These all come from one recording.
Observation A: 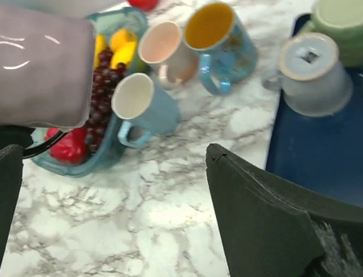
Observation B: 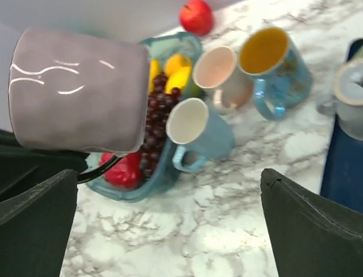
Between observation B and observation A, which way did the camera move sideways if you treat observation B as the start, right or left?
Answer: right
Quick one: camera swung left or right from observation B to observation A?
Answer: right
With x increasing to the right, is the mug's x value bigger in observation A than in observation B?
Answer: no
